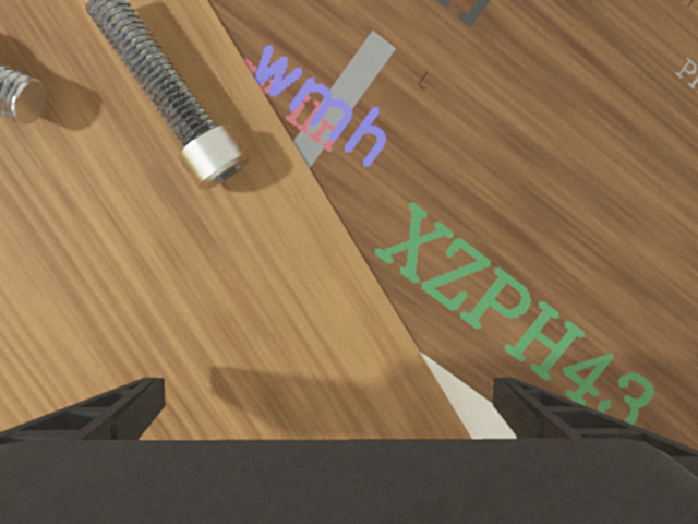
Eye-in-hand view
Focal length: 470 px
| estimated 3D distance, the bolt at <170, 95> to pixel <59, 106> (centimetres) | 4 |
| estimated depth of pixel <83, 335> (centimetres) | 16 |
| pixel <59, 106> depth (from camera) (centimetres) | 15 |
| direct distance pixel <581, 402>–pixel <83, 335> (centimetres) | 17 |
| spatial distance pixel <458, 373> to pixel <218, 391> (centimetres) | 8 |
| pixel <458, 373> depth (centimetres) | 16 |
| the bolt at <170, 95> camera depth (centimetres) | 13 |
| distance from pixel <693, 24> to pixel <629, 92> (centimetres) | 3 |
